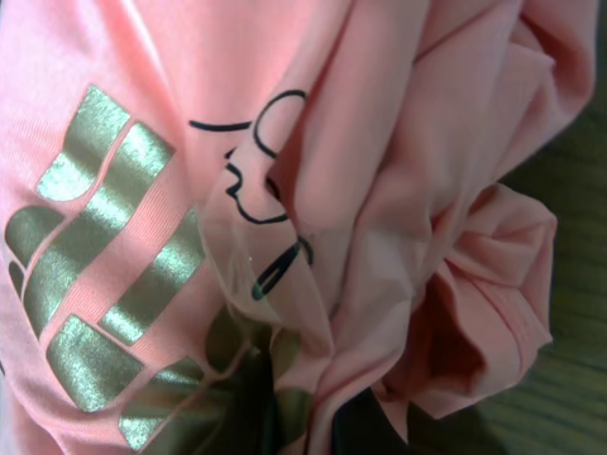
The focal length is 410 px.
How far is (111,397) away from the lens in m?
0.081

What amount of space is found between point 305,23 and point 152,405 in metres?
0.077

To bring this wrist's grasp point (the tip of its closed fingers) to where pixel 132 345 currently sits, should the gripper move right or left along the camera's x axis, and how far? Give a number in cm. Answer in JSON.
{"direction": "left", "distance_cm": 3.0}

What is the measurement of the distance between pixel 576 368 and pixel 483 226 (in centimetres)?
4.9

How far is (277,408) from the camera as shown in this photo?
71 mm

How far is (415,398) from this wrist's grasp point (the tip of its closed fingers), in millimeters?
34

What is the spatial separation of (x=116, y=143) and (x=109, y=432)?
0.058 meters

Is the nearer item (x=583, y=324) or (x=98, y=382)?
(x=98, y=382)

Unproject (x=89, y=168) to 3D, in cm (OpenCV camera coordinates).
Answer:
(-4.2, -1.2, 7.9)

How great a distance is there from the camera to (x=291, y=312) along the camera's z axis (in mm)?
73

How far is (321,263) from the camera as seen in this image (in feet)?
0.248

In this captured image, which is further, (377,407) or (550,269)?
(550,269)

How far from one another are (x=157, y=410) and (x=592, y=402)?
0.107 m

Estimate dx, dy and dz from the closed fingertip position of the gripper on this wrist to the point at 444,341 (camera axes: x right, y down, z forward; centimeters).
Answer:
(3.7, -0.7, 0.3)

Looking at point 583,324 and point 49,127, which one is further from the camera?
point 583,324

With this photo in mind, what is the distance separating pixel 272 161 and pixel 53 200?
1.84 inches

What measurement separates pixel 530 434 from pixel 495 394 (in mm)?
13

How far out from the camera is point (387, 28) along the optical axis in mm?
72

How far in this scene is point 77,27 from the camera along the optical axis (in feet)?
0.253

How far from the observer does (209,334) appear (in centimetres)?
7.7

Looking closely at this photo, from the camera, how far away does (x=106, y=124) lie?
77 millimetres

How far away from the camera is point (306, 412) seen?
70 millimetres

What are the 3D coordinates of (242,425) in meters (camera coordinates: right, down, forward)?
(-0.009, 0.030, 0.062)

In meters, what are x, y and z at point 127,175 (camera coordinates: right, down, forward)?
(-0.034, -0.010, 0.077)

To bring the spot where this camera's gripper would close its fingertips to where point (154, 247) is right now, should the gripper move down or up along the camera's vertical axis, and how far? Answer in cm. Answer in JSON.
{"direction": "up", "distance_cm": 3.0}
